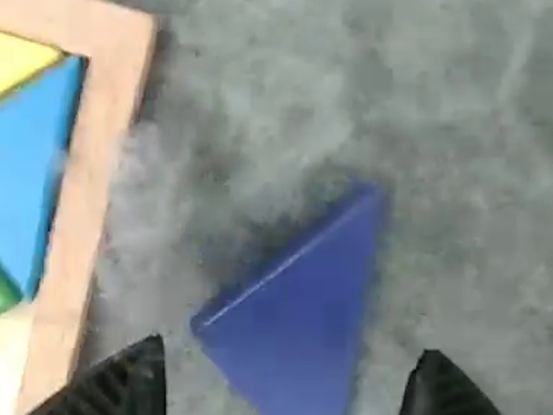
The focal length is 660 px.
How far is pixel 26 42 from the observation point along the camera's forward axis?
116 millimetres

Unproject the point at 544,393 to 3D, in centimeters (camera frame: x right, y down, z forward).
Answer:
(5.9, 4.1, 15.2)

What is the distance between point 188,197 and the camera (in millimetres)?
134

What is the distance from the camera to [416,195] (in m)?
0.140

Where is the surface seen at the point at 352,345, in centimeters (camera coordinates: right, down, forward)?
(1.5, 2.8, 13.6)

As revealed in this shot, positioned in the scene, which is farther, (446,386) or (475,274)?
(475,274)

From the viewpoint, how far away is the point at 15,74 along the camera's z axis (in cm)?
11.6

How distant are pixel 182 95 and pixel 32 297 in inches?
1.99

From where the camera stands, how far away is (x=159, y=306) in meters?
0.138

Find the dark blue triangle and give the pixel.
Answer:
[301, 321]

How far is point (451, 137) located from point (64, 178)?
0.077 m

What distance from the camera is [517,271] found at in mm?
146

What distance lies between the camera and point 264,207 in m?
0.137

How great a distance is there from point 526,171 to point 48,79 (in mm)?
96

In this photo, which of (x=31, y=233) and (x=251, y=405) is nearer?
(x=31, y=233)

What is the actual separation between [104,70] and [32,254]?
0.038 m

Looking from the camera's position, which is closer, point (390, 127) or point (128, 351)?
point (128, 351)

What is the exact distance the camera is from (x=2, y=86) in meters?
0.116
